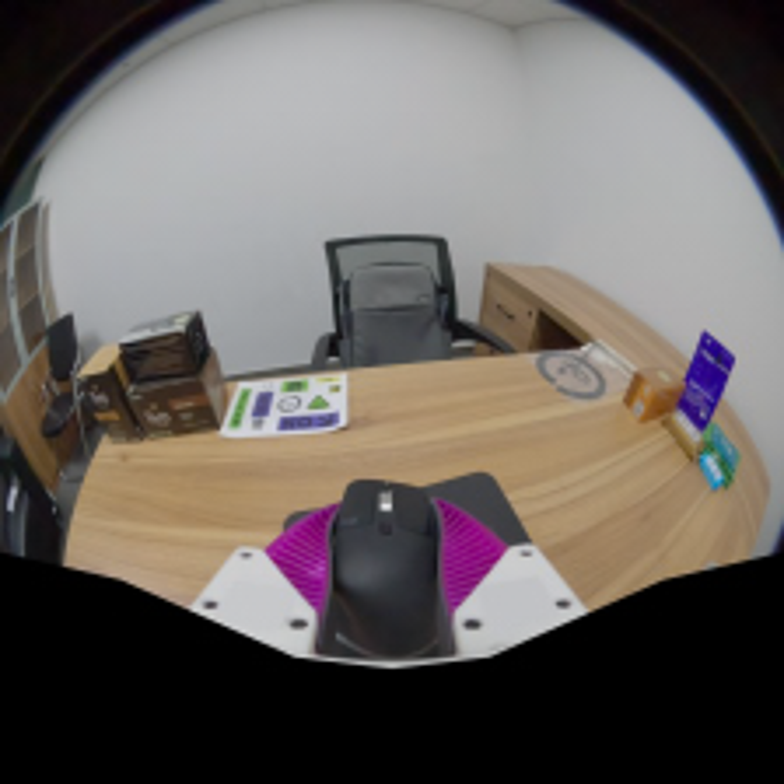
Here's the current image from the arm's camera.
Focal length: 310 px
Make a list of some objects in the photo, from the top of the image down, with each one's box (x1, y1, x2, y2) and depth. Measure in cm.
- black office chair: [312, 234, 514, 371]; 86.9 cm
- wooden cabinet: [480, 266, 584, 354]; 114.8 cm
- black box: [119, 312, 210, 385]; 32.5 cm
- brown cardboard box: [130, 350, 224, 438]; 37.0 cm
- white sticker sheet: [220, 374, 350, 438]; 45.7 cm
- purple sign: [252, 392, 273, 416]; 45.4 cm
- black mouse pad: [284, 472, 532, 546]; 33.7 cm

